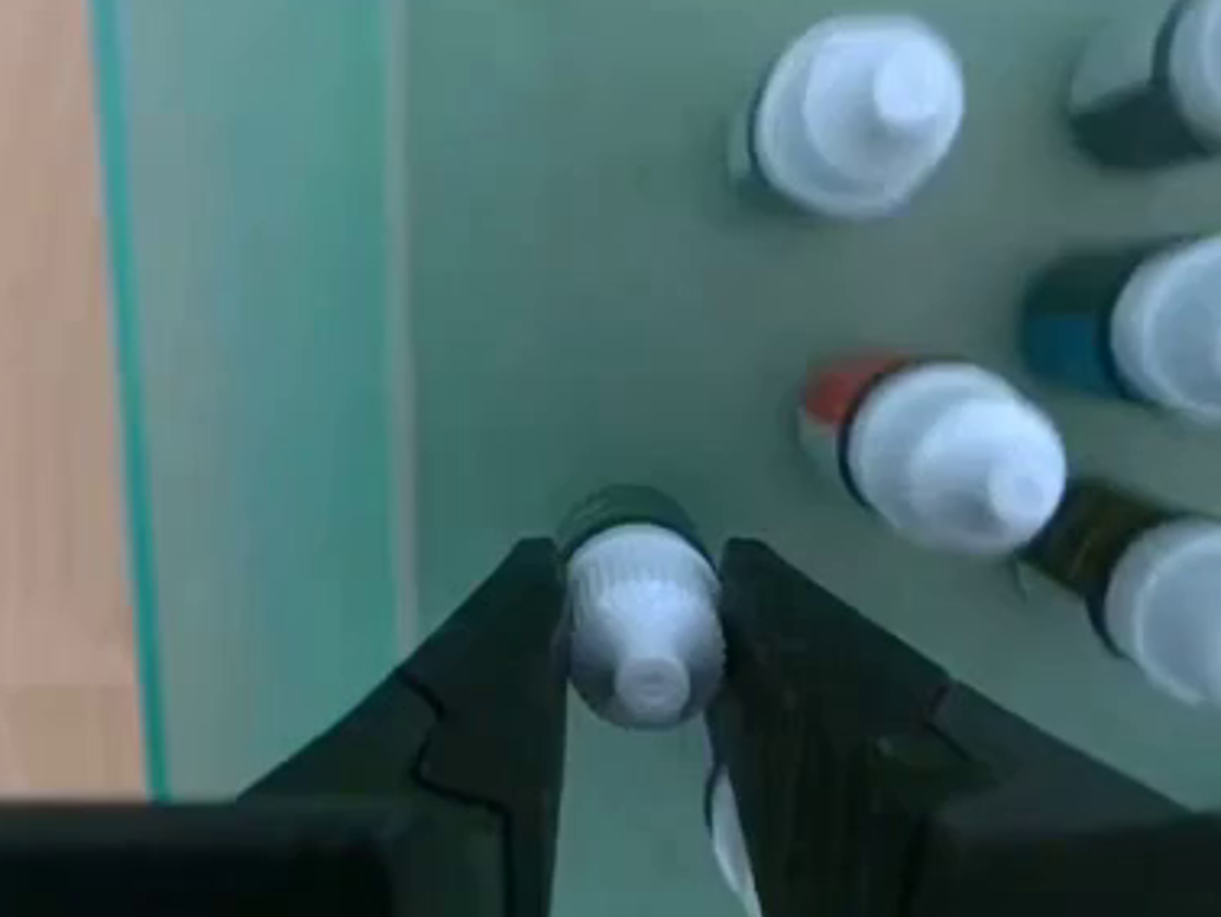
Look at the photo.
**Question:** To tow the white cap seen at column 953, row 452 toward the nearer side edge of the picture, do you pull it right?
**Answer:** Yes

**Question:** Does a leftward nudge carry the white cap seen at column 953, row 452 toward the centre or away from the centre of the image?
**Answer:** Toward the centre

